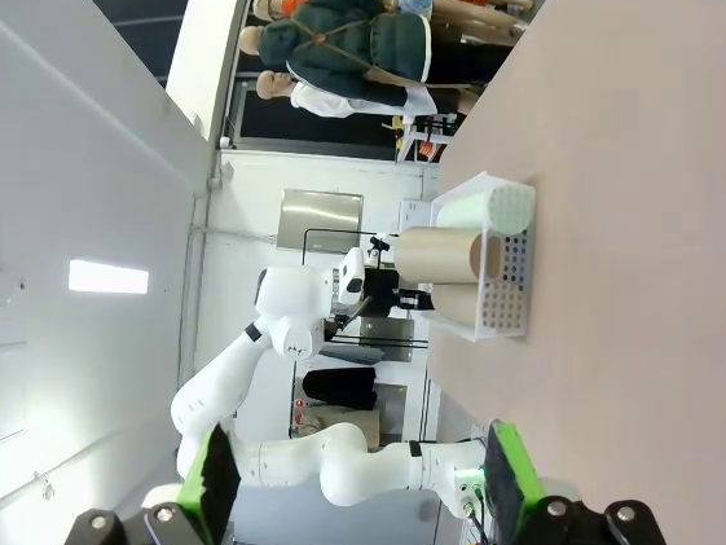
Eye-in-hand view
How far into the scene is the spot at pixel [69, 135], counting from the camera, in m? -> approximately 1.983 m
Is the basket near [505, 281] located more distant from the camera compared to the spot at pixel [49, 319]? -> no
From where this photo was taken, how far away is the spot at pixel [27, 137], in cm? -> approximately 164.4 cm
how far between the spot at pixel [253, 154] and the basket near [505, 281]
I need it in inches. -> approximately 167.6 in
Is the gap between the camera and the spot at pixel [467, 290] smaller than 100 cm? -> yes
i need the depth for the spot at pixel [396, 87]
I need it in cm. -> approximately 215.2 cm
